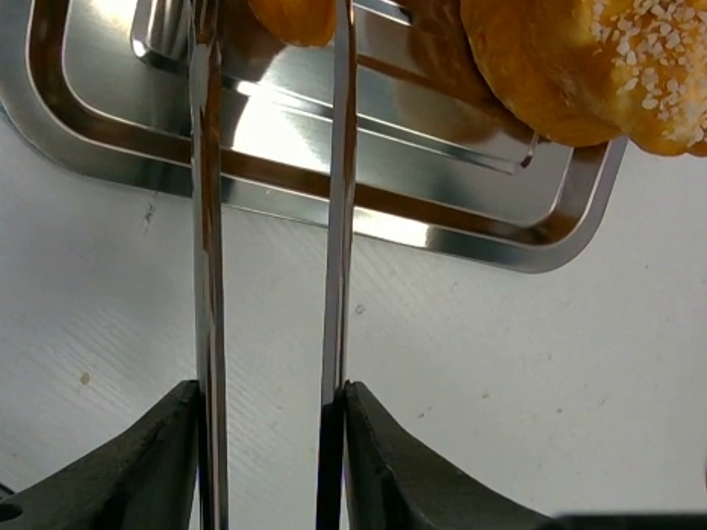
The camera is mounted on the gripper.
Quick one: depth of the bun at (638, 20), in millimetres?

It's about 184 mm away.

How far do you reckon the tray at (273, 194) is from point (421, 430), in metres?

It's about 0.136 m.

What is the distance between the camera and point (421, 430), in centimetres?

28.2 cm.

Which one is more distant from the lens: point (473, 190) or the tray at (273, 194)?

Point (473, 190) is farther.

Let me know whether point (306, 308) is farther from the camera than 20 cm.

Yes.

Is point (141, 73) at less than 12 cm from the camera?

No.

